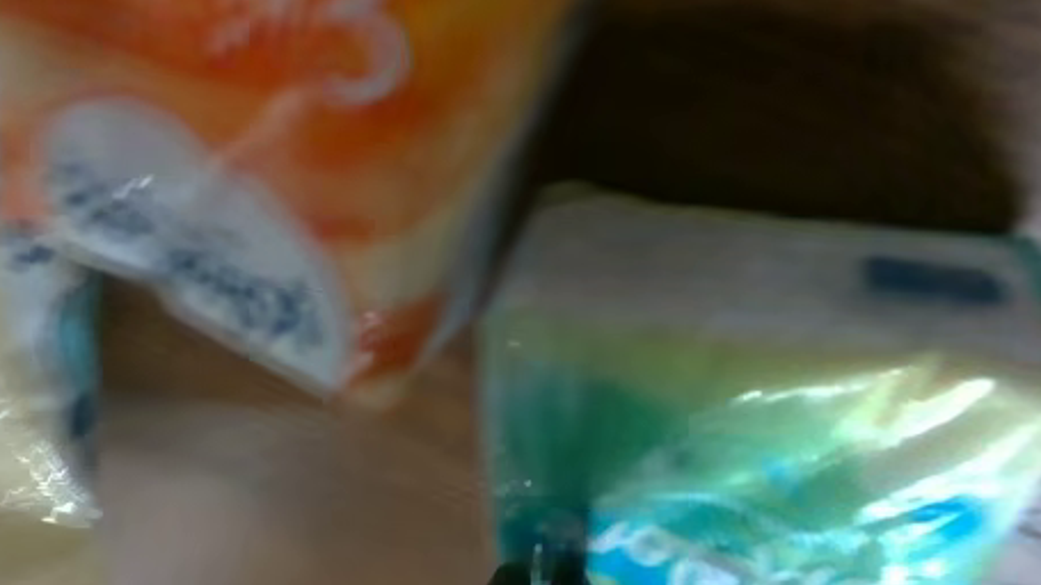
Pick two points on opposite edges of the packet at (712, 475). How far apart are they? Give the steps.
Physical size ~ 5.4 cm
Edges: (488, 453), (1021, 507)
Apparent size = sqrt((1021 - 488)**2 + (507 - 453)**2) = 536 px
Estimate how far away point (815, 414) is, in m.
0.069
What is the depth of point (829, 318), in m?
0.069
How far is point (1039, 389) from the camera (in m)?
0.064
